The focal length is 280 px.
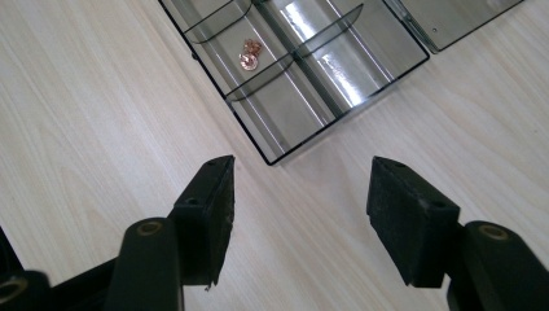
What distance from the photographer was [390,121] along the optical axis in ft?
0.71

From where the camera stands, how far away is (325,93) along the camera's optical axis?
0.22 meters

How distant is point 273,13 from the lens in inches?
9.12

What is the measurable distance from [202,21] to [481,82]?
227mm

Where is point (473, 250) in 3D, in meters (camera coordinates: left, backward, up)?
(-0.044, -0.061, -0.021)

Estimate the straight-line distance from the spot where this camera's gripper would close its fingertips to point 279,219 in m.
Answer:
0.11

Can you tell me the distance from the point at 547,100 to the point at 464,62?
0.216ft

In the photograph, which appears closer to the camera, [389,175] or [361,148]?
[389,175]

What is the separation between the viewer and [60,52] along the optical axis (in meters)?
0.24

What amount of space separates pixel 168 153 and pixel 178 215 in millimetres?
170

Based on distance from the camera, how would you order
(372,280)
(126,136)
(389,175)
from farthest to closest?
(126,136), (372,280), (389,175)

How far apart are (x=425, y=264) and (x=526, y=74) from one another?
229mm

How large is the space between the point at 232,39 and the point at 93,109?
13.0 centimetres

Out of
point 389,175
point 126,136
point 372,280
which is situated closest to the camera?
point 389,175

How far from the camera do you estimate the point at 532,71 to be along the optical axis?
0.21 m

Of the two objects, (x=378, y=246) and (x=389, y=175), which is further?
(x=378, y=246)

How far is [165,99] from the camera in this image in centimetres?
23.2

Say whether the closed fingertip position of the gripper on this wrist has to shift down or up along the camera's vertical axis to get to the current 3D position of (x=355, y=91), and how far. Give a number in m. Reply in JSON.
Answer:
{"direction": "up", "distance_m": 0.057}

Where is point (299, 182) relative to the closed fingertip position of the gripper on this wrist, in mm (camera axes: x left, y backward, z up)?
(-11, -106, -14)

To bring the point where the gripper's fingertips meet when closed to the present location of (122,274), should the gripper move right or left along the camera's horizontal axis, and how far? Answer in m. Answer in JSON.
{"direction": "left", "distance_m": 0.038}

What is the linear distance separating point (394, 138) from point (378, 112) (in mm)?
23

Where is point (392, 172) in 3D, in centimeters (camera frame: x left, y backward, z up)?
(-3.7, -8.7, -0.6)

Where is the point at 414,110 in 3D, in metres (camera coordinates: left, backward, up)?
(-0.109, -0.217, 0.034)

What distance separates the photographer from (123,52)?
23.9 cm

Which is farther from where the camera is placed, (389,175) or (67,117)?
(67,117)

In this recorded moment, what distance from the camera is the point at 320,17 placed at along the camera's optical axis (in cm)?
22.8

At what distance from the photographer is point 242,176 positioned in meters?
0.22
